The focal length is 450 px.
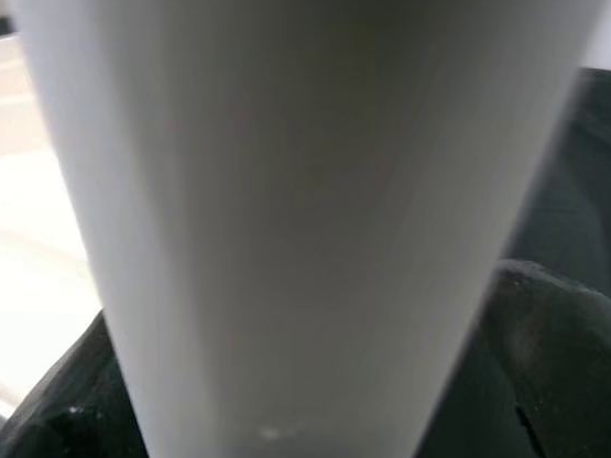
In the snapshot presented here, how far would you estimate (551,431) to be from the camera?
0.072 m

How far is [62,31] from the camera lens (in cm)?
7.0

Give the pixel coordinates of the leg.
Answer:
[305,222]

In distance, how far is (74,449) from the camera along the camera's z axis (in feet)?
0.191

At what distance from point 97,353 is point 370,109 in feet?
0.168

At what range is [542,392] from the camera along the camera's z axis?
7.2 centimetres

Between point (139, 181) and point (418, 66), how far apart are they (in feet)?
0.131

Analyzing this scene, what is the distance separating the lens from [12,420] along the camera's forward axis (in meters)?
0.063

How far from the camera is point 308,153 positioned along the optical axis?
0.170ft

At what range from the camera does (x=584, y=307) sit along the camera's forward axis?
0.224 ft

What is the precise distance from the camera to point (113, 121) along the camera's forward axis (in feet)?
0.209

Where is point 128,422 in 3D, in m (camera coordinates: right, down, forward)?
(-0.025, 0.028, 0.063)

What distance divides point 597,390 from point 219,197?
2.35 inches

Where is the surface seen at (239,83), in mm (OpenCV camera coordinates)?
(-7, -16, 50)

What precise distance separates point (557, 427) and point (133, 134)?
78 millimetres
